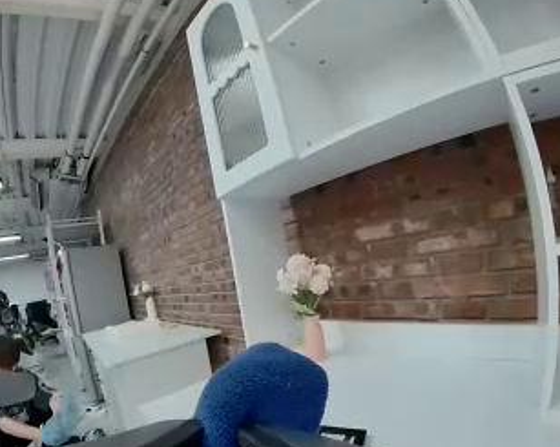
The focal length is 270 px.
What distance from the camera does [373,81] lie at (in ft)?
2.465

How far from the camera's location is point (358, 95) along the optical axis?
783 millimetres

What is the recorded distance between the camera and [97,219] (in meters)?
2.843

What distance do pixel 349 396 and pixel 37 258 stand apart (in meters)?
5.215

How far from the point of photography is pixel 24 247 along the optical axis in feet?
11.429

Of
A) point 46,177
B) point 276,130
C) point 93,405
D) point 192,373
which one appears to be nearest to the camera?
point 276,130

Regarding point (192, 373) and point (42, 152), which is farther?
point (42, 152)

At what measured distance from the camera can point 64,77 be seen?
1866 millimetres

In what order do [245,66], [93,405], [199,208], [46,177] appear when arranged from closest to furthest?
[245,66] → [199,208] → [93,405] → [46,177]

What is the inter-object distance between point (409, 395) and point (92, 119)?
291.8 cm

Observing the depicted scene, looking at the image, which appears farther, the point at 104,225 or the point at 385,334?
the point at 104,225

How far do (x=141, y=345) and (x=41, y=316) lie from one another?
13.638ft

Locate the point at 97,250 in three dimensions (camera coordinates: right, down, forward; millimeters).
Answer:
(-1693, 198, 2238)

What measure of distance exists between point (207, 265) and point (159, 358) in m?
0.554

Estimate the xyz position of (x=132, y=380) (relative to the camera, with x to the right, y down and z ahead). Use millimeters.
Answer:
(-630, 672, 958)

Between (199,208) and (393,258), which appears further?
(199,208)

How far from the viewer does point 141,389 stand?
972mm

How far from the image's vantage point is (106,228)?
2.803 m

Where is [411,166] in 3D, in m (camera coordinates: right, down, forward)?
(0.357, -0.160, 0.764)

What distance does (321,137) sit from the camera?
716 mm

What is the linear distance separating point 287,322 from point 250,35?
0.845 metres

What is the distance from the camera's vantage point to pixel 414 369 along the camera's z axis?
57.0 centimetres

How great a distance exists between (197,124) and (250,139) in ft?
2.861
